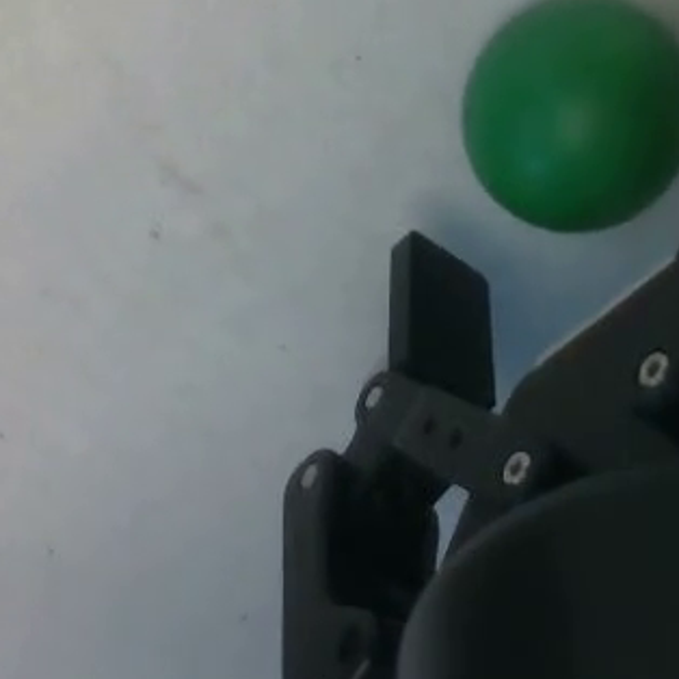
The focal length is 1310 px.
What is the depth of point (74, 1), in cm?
25.9
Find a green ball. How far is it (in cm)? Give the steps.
Location: (578, 120)
Edge pixels: (526, 219), (633, 4)
Span in the image = sqrt((633 - 526)^2 + (219 - 4)^2) = 240 px
Actual span ≈ 4.3 cm
Depth = focal length * actual span / span in the image = 1310 * 4.3 / 240 = 23.5 cm
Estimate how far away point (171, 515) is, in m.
0.365
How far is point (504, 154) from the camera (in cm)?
23.7
